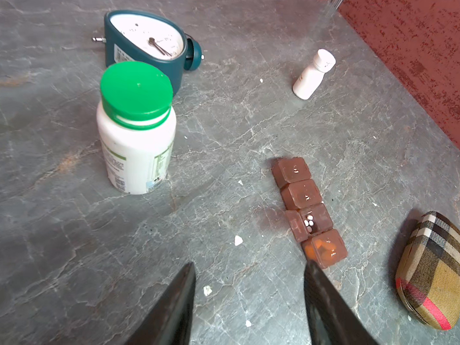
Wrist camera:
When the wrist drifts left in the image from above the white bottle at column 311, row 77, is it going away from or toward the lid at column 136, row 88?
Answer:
toward
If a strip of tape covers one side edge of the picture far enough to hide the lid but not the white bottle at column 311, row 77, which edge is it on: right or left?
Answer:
left
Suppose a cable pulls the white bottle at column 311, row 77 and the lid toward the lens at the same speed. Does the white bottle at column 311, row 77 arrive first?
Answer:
no
